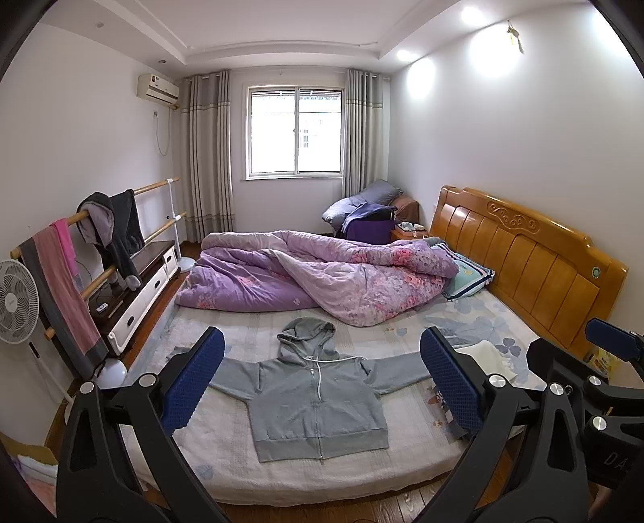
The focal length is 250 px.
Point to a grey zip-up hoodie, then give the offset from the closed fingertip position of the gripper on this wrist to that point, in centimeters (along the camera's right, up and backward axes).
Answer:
[317, 398], offset (-1.6, -46.2, -65.8)

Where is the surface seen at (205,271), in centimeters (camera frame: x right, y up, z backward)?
(-71.4, -7.0, -139.5)

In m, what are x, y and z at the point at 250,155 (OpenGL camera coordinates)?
(-1.070, 1.564, -3.341)

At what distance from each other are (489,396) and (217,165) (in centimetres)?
371.8

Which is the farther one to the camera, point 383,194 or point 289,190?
point 289,190

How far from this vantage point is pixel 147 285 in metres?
1.803

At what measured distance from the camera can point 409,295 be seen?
48.99 inches

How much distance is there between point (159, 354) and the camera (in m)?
0.860

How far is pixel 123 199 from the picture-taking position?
150.9 centimetres

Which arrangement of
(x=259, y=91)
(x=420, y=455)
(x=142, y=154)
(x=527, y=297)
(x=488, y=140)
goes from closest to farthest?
(x=420, y=455) < (x=527, y=297) < (x=488, y=140) < (x=142, y=154) < (x=259, y=91)

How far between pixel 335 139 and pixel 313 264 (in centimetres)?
276.2

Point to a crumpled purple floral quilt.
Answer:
(314, 274)

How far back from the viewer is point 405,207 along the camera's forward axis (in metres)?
2.760

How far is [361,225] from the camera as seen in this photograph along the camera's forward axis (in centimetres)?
266.0

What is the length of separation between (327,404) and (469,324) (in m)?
0.900

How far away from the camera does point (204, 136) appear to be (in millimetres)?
2948

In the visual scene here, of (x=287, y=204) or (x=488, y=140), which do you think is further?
(x=287, y=204)

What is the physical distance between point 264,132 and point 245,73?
1053 mm

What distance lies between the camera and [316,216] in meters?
3.657
